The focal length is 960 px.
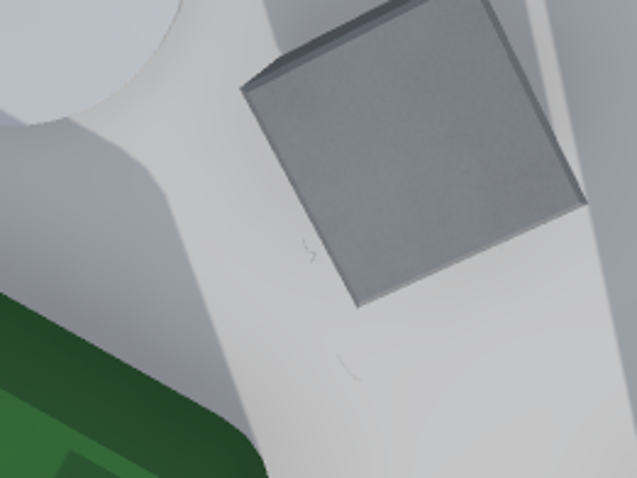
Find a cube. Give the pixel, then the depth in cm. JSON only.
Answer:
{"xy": [413, 137], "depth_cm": 19.5}

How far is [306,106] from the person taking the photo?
19.5 cm

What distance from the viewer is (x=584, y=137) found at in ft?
0.80

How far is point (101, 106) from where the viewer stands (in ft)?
0.84

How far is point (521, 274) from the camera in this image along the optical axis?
257 mm

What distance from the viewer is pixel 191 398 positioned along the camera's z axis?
0.919 ft
